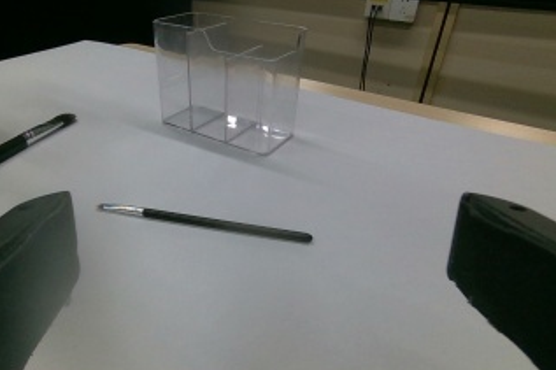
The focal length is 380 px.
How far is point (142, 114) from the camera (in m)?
0.411
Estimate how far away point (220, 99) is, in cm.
33.3
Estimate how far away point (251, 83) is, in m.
0.306
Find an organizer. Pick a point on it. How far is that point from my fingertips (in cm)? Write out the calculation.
Where the fingertips would meet: at (257, 200), depth ~ 11.2 cm
Organizer: at (228, 58), depth ~ 30.8 cm
Ahead = object depth - fingertip depth = 30.8 - 11.2 = 19.6 cm
Right of the fingertips ~ -0.7 cm
Down from the fingertips ~ -10.3 cm
Total distance = sqrt(ahead**2 + right**2 + down**2) = sqrt(19.6**2 + (-0.7)**2 + (-10.3)**2) = 22.2 cm
